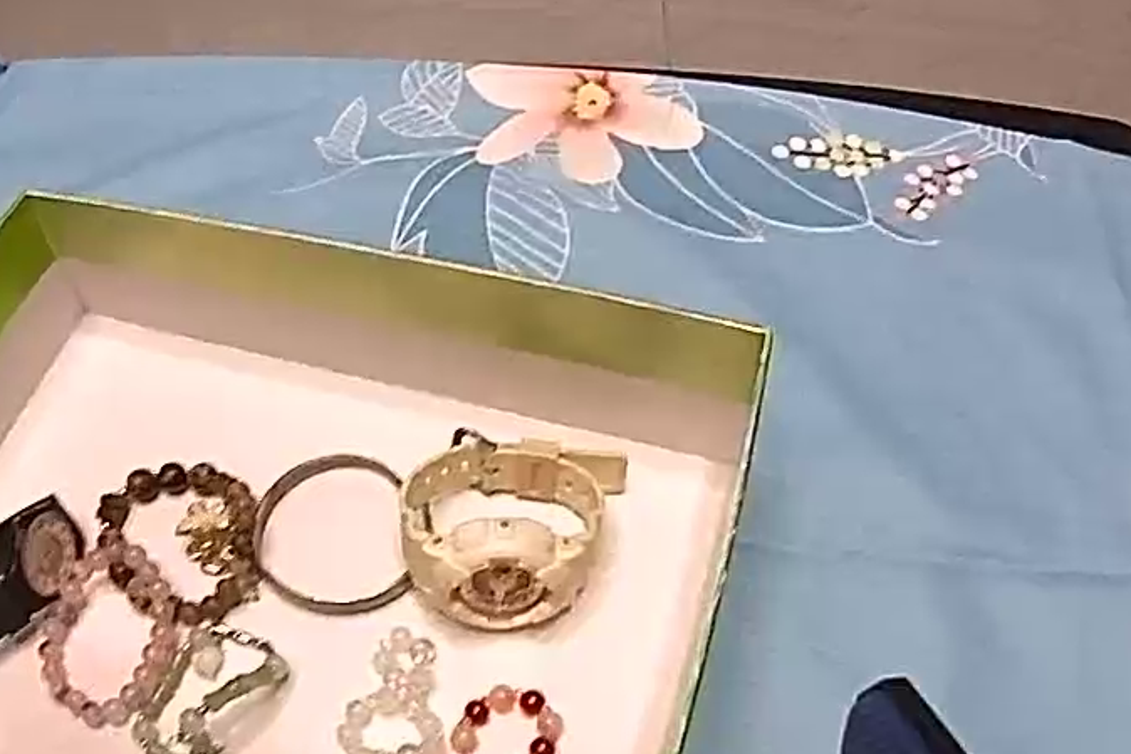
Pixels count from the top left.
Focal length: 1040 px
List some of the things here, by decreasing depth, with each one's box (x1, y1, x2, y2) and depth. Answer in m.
- pink bead bracelet: [37, 536, 186, 729], 0.344 m
- white wristwatch: [401, 437, 628, 631], 0.306 m

